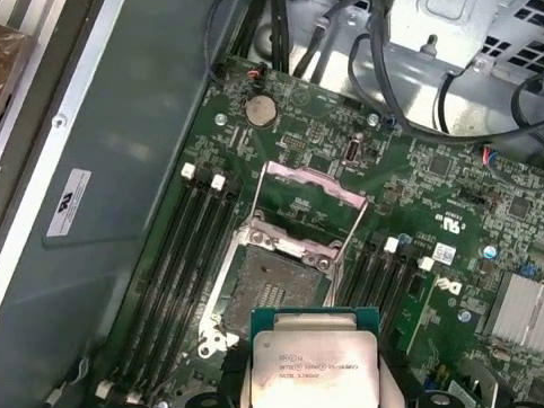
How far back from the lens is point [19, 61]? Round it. roughly 33 centimeters
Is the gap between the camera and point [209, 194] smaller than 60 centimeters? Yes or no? yes
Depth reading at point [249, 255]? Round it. roughly 29 centimeters
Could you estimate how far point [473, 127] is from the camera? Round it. roughly 30 centimeters
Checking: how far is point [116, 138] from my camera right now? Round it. roughly 21 centimeters
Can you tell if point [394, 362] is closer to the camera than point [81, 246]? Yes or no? yes
